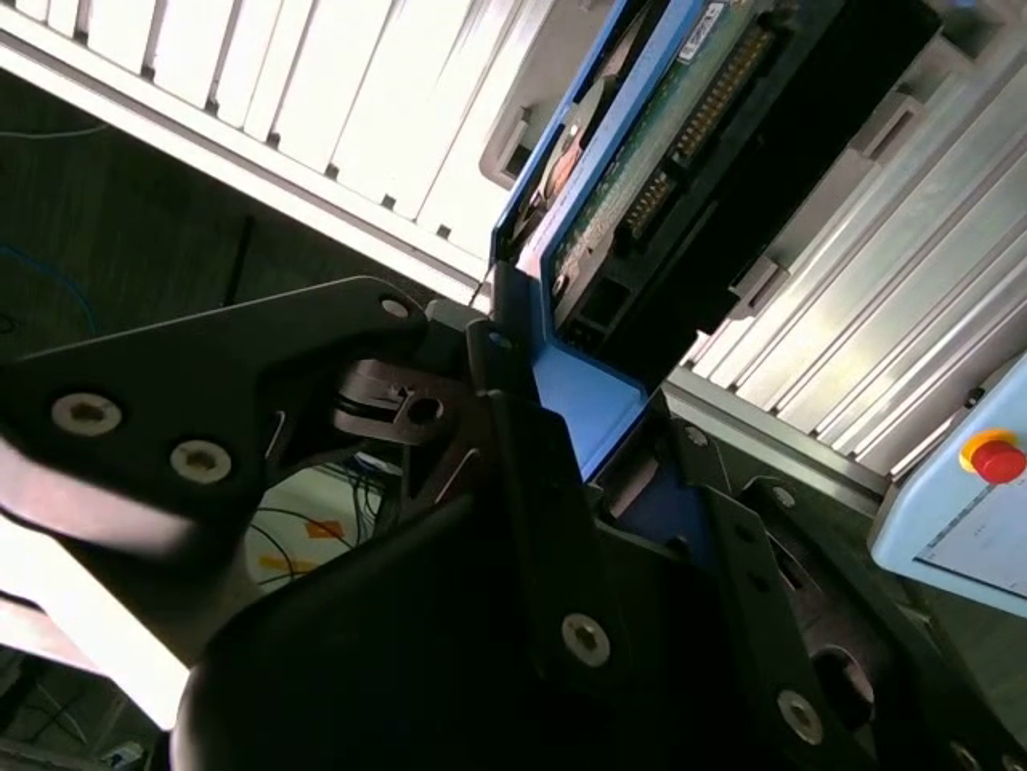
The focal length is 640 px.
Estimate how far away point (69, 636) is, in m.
0.071
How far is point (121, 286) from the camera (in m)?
1.357
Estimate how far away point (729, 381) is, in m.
0.465
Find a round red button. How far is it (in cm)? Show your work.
Position in the image: (1000, 461)
Edge pixels: (983, 445), (1016, 478)
Apparent size = √((1016 − 983)² + (478 − 445)²) = 47 px
Real size ≈ 3.2 cm
Distance from the camera = focal length × real size / apparent size = 640 × 3.2 / 47 = 43.6 cm
